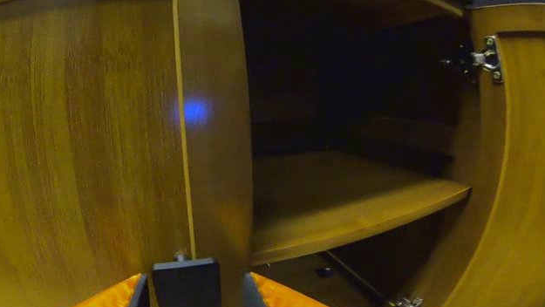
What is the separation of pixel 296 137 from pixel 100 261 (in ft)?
1.301

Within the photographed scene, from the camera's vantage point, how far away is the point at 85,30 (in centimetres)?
9.7

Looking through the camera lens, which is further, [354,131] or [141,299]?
[354,131]

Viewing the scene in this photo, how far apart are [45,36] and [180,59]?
0.071m

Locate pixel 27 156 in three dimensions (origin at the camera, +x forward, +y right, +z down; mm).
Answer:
(97, -117, 2)

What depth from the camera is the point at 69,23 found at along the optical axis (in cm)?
9.2

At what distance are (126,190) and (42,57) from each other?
8.8cm

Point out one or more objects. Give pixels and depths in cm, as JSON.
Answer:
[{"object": "inner shelf", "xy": [333, 198], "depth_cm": 25.2}]

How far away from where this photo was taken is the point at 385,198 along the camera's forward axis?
24.5 cm

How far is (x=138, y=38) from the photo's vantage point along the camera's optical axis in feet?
0.361

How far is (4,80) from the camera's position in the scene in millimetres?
83

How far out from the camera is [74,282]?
11.8cm

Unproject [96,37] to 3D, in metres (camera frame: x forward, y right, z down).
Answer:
(0.101, -0.078, -0.063)

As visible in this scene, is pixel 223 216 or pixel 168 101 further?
pixel 223 216

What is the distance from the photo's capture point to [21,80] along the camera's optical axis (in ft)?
0.288

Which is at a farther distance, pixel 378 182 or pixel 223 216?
pixel 378 182

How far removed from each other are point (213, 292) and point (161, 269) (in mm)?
33

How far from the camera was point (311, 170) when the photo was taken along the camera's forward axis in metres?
0.346
